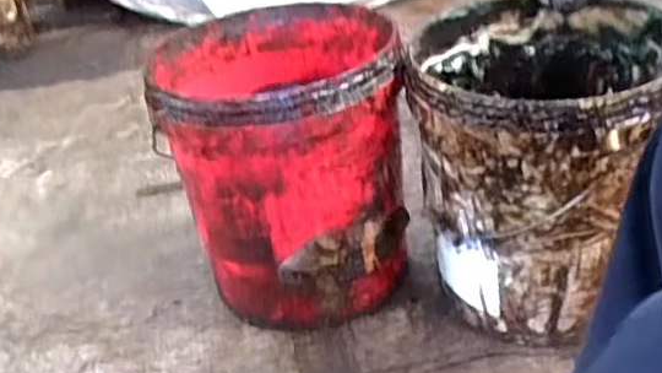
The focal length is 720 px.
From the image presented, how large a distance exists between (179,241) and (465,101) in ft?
1.922

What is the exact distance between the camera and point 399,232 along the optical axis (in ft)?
2.955

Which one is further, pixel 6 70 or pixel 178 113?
pixel 6 70

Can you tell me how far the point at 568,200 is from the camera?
0.710 meters

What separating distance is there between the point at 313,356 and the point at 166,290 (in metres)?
0.275

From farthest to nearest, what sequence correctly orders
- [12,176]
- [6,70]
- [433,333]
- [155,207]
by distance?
1. [6,70]
2. [12,176]
3. [155,207]
4. [433,333]

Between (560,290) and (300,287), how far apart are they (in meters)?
0.305

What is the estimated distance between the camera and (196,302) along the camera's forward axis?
991mm

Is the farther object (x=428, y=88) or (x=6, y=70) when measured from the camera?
(x=6, y=70)

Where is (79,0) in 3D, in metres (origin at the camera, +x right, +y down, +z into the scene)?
(-0.756, -0.559, 2.216)

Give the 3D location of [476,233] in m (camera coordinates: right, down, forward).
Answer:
(0.159, 0.052, 0.776)

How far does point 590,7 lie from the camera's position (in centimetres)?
84.3

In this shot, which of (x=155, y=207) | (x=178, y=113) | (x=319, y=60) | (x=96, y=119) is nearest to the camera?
(x=178, y=113)

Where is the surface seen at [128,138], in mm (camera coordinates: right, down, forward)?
(-402, -96, 1457)

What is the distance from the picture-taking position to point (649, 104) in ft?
2.137

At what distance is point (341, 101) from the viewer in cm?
75.3

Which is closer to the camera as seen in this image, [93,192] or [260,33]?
[260,33]

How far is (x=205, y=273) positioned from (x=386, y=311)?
27.8 cm

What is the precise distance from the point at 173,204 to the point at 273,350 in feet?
1.285

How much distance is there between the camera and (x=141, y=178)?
4.185 feet

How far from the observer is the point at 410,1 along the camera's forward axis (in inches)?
68.24

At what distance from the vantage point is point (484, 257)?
79.2 centimetres

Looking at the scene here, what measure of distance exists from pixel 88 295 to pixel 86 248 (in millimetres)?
117
